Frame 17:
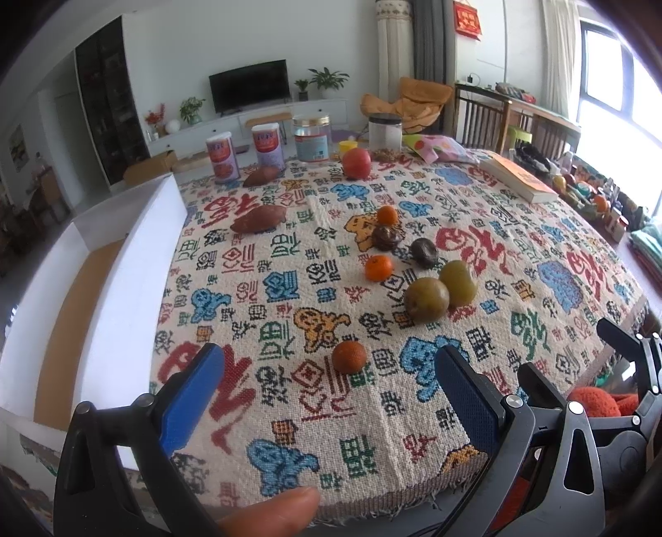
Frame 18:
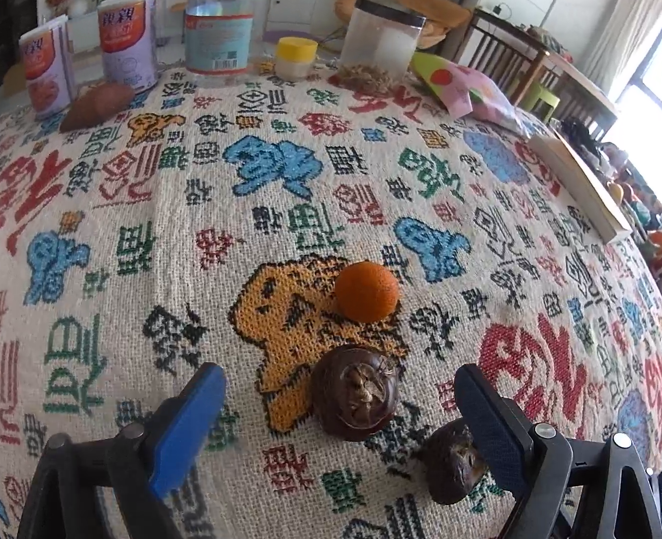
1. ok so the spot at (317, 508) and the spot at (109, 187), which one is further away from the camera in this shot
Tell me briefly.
Probably the spot at (109, 187).
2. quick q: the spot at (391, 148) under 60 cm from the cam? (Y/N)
Y.
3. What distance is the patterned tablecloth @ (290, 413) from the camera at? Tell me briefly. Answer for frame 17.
Looks like 20.4 cm.
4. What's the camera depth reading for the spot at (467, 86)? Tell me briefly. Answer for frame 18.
Roughly 30.9 cm from the viewpoint.
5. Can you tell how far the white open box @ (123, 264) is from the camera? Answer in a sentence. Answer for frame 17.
That's 22.3 cm.
